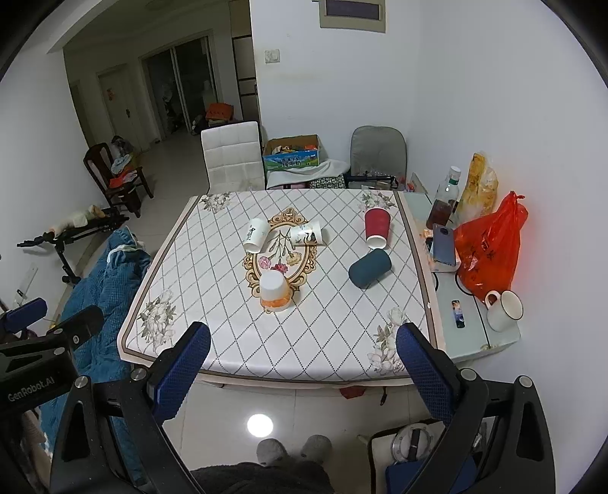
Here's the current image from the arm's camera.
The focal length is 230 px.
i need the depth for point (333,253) approx. 67.7 centimeters
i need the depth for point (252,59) approx. 277.9 centimeters
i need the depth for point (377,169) approx. 142.7 centimeters
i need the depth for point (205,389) approx. 103.7 centimeters
